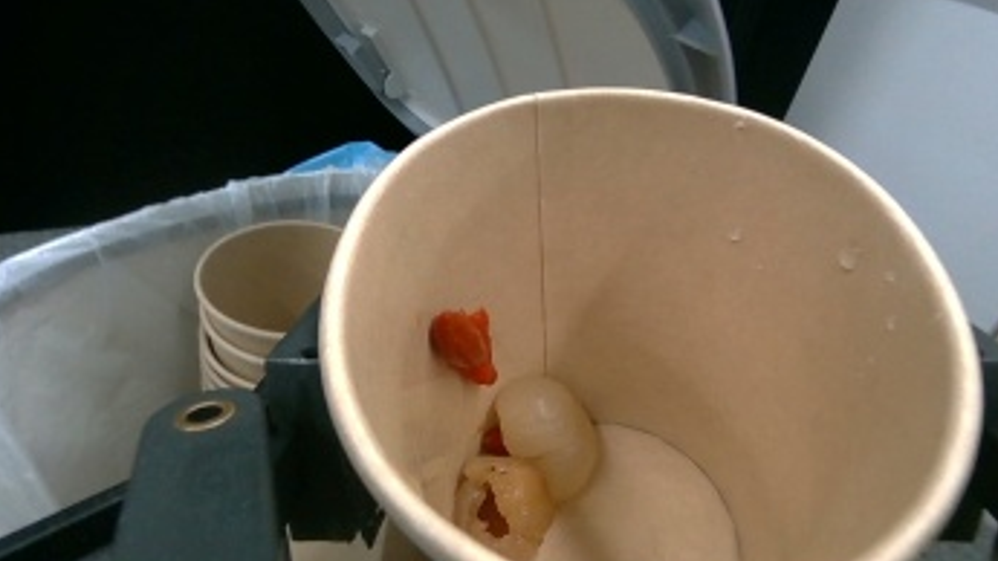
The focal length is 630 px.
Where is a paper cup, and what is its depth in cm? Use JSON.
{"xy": [701, 273], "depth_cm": 12.0}
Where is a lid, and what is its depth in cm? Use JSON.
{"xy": [484, 1], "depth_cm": 18.7}
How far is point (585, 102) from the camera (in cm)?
10.1
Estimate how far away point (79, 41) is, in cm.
85.5
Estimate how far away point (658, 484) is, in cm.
14.0
